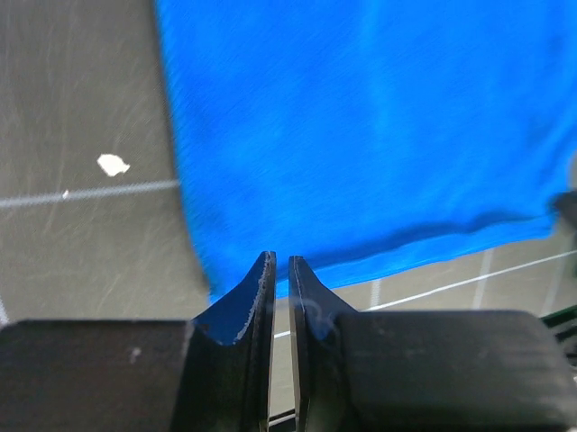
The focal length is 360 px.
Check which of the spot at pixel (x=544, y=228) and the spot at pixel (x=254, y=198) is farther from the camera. The spot at pixel (x=544, y=228), it's more distant.
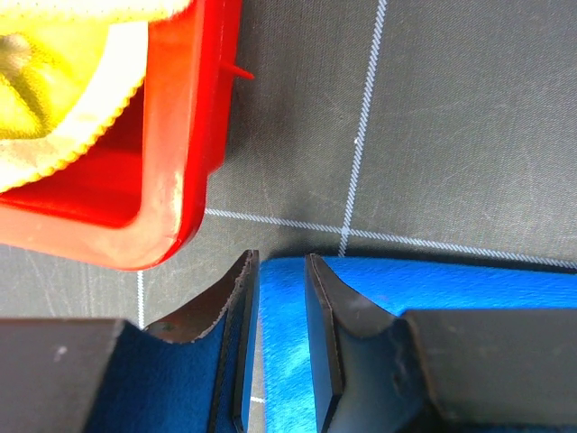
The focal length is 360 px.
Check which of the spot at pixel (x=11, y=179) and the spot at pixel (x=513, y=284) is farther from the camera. The spot at pixel (x=513, y=284), it's more distant.
